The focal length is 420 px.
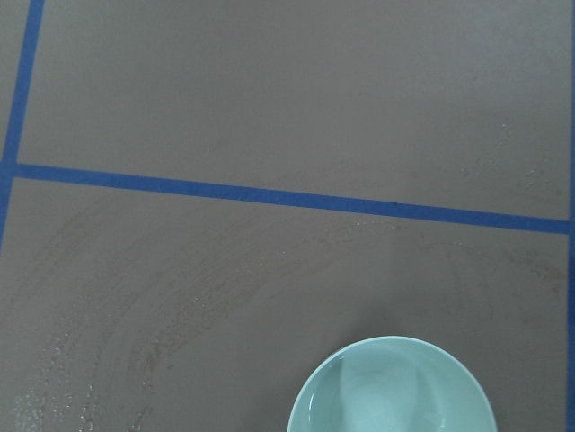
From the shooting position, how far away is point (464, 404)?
26.8cm

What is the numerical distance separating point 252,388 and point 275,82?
213 millimetres

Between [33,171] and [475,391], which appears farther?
[33,171]

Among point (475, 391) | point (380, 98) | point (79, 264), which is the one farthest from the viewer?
point (380, 98)

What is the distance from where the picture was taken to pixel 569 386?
0.286m

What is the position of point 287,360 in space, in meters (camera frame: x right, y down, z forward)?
(0.000, 0.096, 0.281)

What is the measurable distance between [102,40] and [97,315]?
194 millimetres

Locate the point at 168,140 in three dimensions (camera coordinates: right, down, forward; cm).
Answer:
(-8.4, -5.4, 29.4)

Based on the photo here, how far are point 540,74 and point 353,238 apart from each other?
0.189m

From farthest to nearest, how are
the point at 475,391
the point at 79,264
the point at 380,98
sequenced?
the point at 380,98 → the point at 79,264 → the point at 475,391

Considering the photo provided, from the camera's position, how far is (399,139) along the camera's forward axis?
0.301m

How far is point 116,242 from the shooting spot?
28.4 centimetres

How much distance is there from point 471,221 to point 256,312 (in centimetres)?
16.5

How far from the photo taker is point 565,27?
1.037 ft

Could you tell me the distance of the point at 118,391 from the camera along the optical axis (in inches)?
10.76

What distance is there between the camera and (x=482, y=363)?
28.5 cm

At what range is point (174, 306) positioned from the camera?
11.06 inches

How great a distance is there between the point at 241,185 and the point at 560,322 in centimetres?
24.3

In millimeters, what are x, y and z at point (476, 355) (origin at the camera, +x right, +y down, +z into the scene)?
(130, 94, 286)

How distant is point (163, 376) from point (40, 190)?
152 millimetres

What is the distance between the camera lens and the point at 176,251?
28.5cm

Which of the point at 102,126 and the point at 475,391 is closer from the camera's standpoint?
the point at 475,391
